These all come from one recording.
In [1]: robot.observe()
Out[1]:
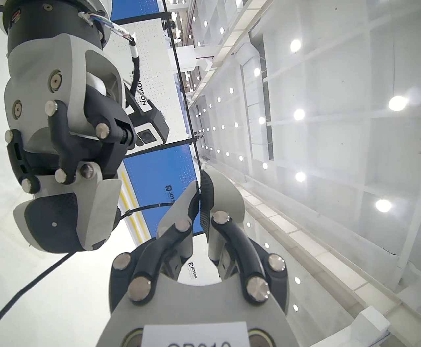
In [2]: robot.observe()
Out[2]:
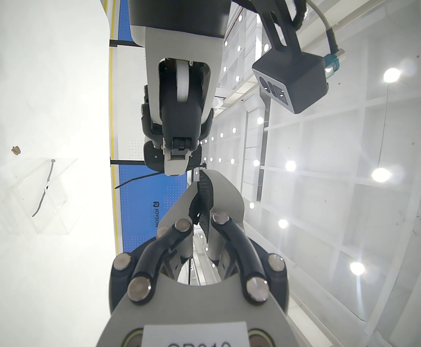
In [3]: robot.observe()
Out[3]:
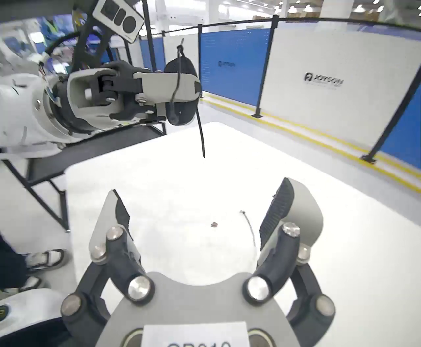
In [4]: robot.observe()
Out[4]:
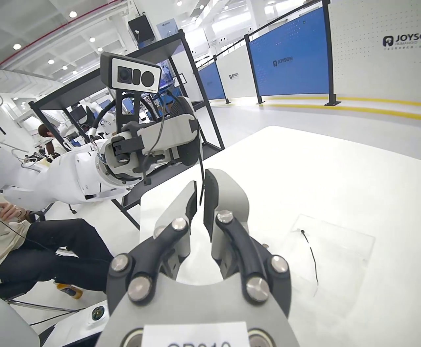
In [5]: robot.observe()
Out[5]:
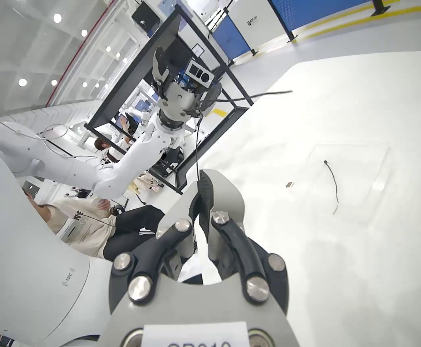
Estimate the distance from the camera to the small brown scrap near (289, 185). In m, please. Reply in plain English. The small brown scrap near (289, 185) appears at a camera distance of 0.29 m.
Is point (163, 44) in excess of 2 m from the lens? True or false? False
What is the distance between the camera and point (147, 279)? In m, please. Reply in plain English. The range from the camera to point (147, 279) is 0.06 m.
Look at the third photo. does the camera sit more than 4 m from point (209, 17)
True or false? True
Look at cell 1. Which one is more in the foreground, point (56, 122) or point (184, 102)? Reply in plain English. Of point (56, 122) and point (184, 102), the one in front from the camera's view is point (56, 122).
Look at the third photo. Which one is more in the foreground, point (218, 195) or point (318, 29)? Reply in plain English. Checking point (218, 195) against point (318, 29), the one with less depth is point (218, 195).
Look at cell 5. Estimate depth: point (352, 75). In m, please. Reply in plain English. The distance from the camera to point (352, 75) comes out to 0.33 m.
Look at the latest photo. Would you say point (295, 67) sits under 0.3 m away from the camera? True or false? False
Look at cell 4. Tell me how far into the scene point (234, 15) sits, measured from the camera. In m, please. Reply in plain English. Seen from the camera, point (234, 15) lies at a depth of 4.39 m.
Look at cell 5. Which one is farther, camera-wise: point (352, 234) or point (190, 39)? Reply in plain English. Checking point (352, 234) against point (190, 39), the farther from the camera turns out to be point (190, 39).
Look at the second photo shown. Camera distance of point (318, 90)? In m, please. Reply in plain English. The range from the camera to point (318, 90) is 0.12 m.
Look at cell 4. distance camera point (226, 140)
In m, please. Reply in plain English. The z-distance from the camera to point (226, 140) is 1.79 m.
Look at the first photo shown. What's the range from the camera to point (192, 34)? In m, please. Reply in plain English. By my estimate, point (192, 34) is 5.19 m from the camera.
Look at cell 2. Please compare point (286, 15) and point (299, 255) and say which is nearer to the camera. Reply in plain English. Checking point (286, 15) against point (299, 255), the one with less depth is point (286, 15).
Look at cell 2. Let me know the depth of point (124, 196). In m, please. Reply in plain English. Point (124, 196) is at a depth of 1.83 m.
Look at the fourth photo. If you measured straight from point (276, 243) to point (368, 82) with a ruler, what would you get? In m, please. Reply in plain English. Going straight from point (276, 243) to point (368, 82) covers 1.81 m.
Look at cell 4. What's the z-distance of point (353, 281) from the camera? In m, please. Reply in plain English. The camera is separated from point (353, 281) by 0.19 m.
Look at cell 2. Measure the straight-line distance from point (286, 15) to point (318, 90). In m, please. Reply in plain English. Point (286, 15) and point (318, 90) are 0.06 m apart.
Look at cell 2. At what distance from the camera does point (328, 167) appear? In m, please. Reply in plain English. The depth of point (328, 167) is 3.17 m.
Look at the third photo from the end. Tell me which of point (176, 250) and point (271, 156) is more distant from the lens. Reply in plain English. As for point (176, 250) and point (271, 156), the farther away is point (271, 156).
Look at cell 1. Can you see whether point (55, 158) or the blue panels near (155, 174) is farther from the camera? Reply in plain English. Comparing the blue panels near (155, 174) and point (55, 158), the more distant object is the blue panels near (155, 174).
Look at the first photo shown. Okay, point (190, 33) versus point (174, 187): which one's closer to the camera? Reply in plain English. Checking point (190, 33) against point (174, 187), the one with less depth is point (174, 187).
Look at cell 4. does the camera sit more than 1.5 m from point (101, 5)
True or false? True
